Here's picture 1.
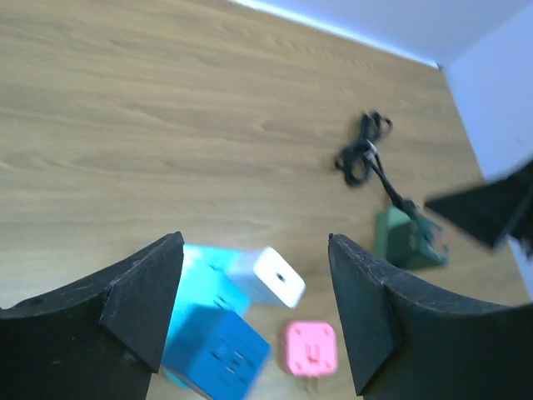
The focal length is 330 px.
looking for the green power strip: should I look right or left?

Right

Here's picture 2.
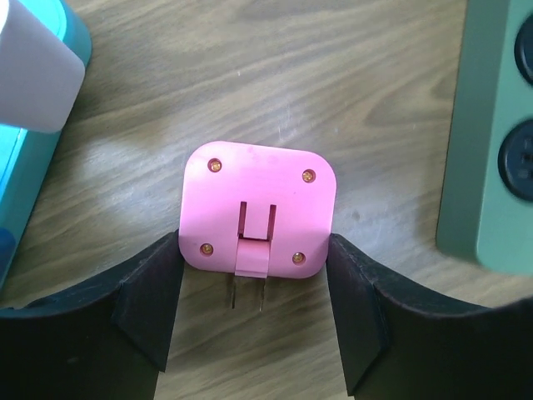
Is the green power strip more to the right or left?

Right

